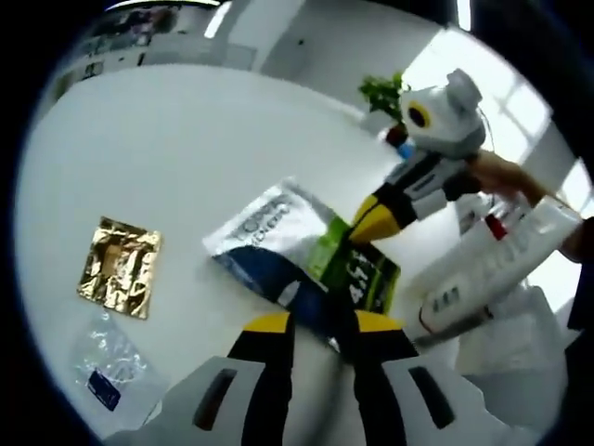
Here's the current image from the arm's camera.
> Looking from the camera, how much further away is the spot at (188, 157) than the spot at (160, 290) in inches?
The spot at (188, 157) is 3.2 inches farther back.
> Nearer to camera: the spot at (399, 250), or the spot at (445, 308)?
It's the spot at (445, 308).
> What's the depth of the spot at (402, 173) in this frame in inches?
The camera is 7.3 inches from the spot at (402, 173).
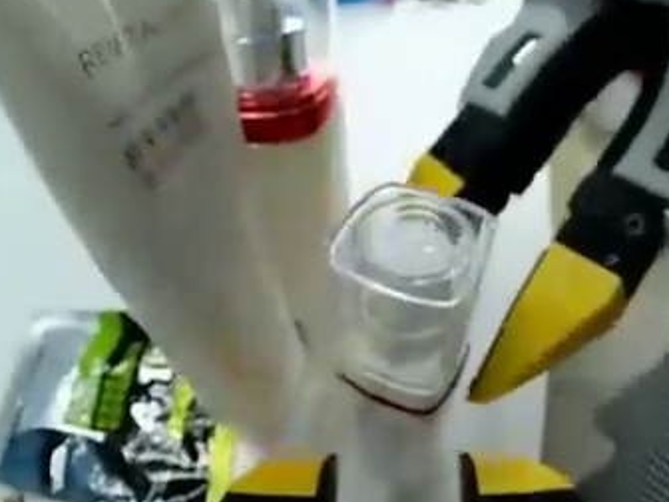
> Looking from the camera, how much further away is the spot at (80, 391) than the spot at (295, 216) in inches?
The spot at (80, 391) is 2.5 inches farther back.
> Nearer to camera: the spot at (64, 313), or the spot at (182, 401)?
It's the spot at (182, 401).
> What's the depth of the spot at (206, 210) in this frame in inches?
The camera is 3.3 inches from the spot at (206, 210).
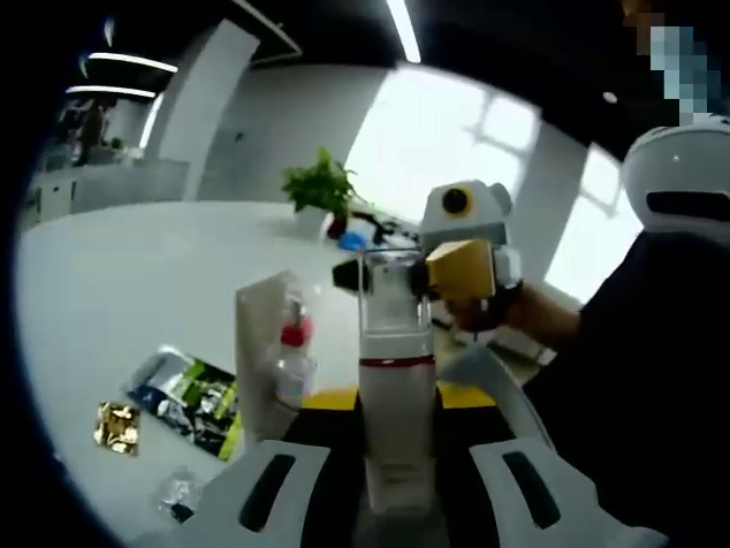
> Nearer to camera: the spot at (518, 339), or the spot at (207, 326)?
It's the spot at (207, 326).
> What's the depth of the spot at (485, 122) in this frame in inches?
The camera is 74.8 inches from the spot at (485, 122).
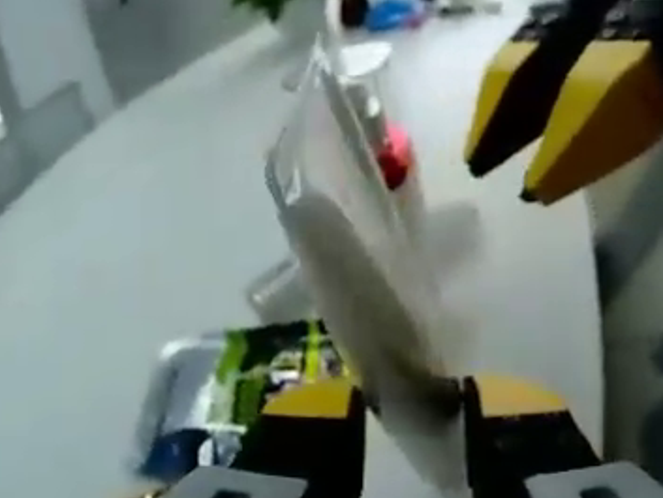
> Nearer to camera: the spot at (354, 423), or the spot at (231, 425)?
It's the spot at (354, 423).
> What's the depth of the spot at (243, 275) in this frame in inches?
The camera is 12.8 inches from the spot at (243, 275).
